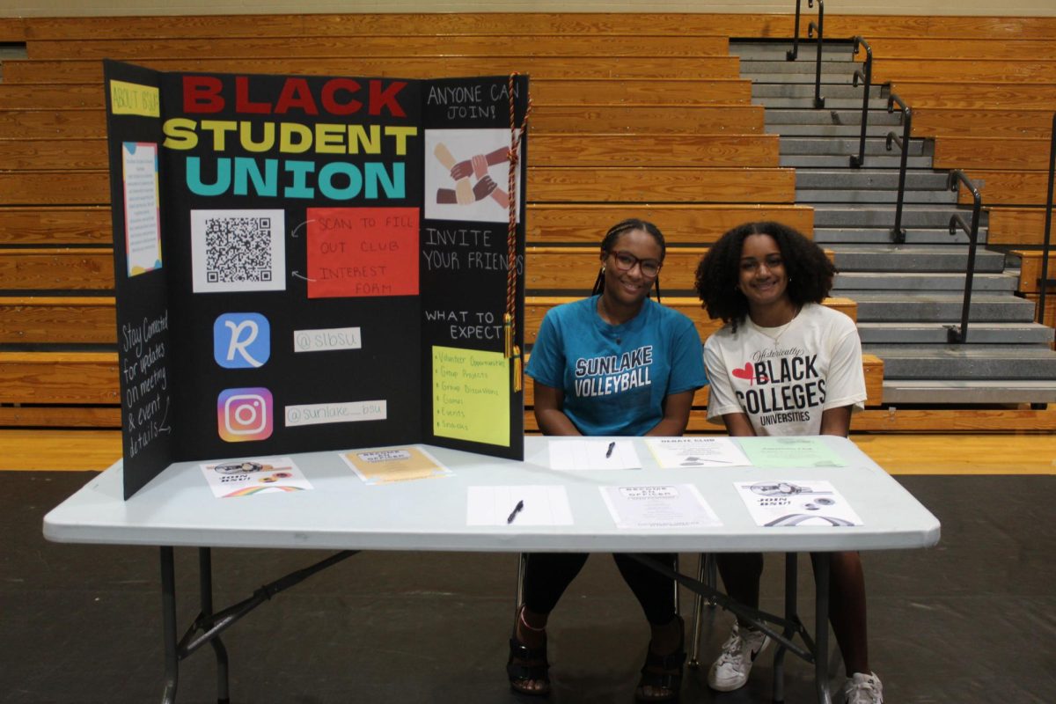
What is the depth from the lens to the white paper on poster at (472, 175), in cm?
215.0
